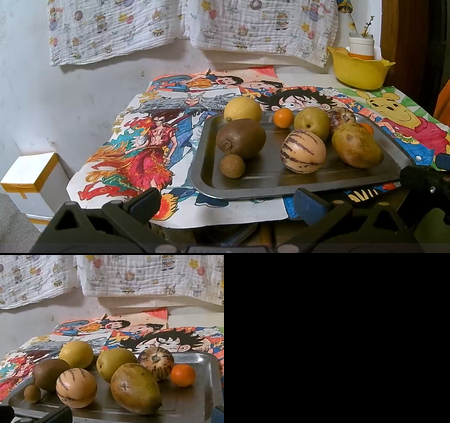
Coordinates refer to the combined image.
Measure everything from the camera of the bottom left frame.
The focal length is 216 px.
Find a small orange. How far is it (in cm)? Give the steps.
Location: (183, 375)
Edge pixels: (169, 375), (195, 375)
Size in pixels = 195 − 169 = 26 px
Physical size ≈ 3.5 cm
Depth = focal length × physical size ÷ size in pixels = 216 × 3.5 ÷ 26 = 29.1 cm
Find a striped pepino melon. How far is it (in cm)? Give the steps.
Location: (76, 387)
Edge pixels: (70, 368), (83, 407)
Size in pixels = √((83 − 70)² + (407 − 368)²) = 41 px
Physical size ≈ 5.0 cm
Depth = focal length × physical size ÷ size in pixels = 216 × 5.0 ÷ 41 = 26.3 cm
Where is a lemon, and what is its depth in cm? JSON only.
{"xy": [76, 354], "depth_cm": 36.1}
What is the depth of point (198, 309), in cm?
64.4
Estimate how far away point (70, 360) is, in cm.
35.8
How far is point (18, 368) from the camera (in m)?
0.421
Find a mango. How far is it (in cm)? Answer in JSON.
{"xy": [135, 389], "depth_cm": 22.5}
